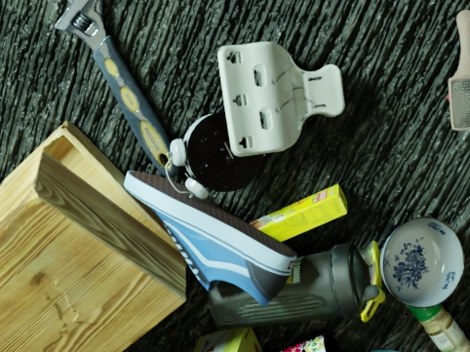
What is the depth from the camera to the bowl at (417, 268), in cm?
112.3
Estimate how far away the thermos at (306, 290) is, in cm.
114.4
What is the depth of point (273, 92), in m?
0.996
